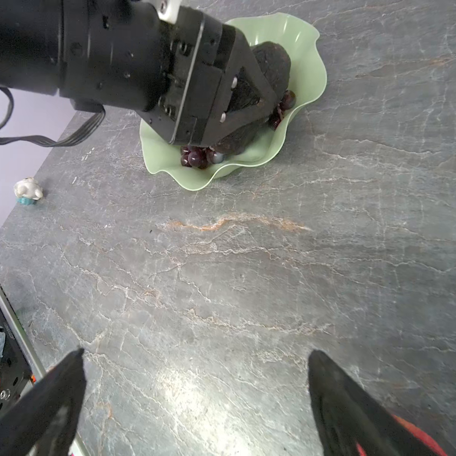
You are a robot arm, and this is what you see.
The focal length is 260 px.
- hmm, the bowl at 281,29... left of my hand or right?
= right
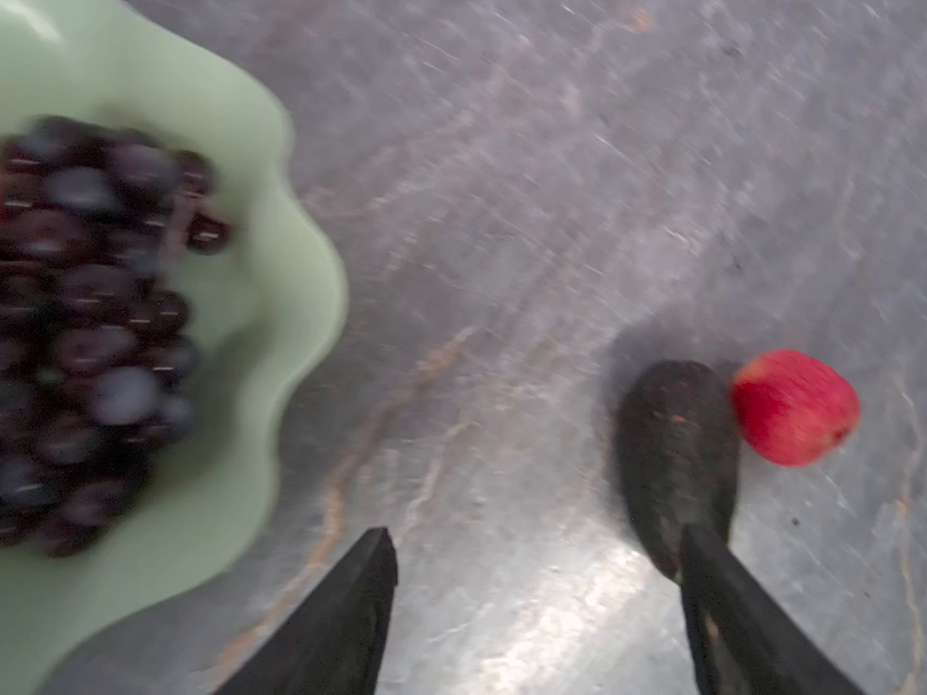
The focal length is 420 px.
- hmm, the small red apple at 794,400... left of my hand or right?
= right
